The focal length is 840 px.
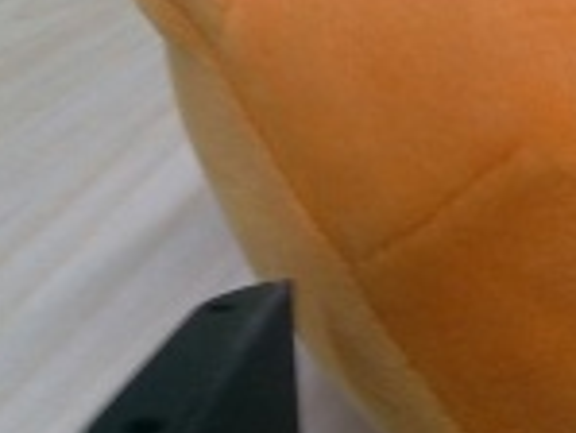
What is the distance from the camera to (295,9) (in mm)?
95

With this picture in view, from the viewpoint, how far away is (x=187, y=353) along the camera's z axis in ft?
0.280

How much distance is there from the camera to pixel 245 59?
0.097m

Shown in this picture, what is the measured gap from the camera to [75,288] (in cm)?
19.6

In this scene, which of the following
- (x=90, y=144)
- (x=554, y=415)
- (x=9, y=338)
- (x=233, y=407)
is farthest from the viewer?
(x=90, y=144)

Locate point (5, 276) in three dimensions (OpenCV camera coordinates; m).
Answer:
(-0.059, 0.014, 0.200)

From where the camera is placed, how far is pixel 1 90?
240 mm

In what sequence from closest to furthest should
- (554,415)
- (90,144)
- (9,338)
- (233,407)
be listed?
(233,407) → (554,415) → (9,338) → (90,144)

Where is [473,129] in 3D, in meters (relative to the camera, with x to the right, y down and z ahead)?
(0.019, -0.009, 0.086)

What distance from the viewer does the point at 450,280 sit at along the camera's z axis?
0.315 feet

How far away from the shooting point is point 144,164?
0.217m

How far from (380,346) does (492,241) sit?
0.058 feet

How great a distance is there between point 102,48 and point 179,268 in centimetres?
8.0

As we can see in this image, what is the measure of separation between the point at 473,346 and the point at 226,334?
36mm

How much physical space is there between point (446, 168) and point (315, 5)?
2.3cm

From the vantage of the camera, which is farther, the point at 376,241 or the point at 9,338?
the point at 9,338

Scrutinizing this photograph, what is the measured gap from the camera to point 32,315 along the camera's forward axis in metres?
0.192

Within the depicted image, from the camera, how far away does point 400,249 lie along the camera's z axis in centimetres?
9.2

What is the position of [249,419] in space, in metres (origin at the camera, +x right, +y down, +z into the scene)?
(-0.004, 0.020, 0.083)

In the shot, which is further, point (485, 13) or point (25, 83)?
point (25, 83)

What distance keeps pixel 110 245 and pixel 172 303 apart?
0.073 ft

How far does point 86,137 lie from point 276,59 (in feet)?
0.454
